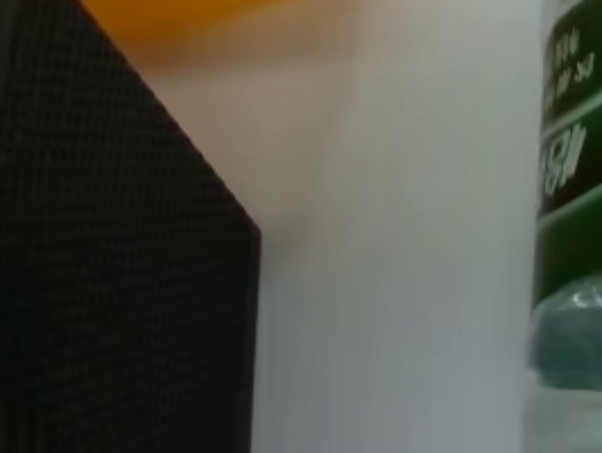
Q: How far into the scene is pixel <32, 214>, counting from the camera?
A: The z-distance from the camera to pixel <32, 214> is 8.0 in.
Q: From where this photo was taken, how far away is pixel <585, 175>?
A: The estimated depth of pixel <585, 175> from the camera is 8.5 in.
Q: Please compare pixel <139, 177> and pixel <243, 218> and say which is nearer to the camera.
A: Depth-wise, of pixel <139, 177> and pixel <243, 218>, the nearer is pixel <139, 177>.
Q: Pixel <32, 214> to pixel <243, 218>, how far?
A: The distance separating pixel <32, 214> and pixel <243, 218> is roughly 3.5 in.
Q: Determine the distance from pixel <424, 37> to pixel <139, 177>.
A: Between pixel <424, 37> and pixel <139, 177>, the distance is 3.7 in.
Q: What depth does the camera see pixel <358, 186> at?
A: The depth of pixel <358, 186> is 11.6 in.
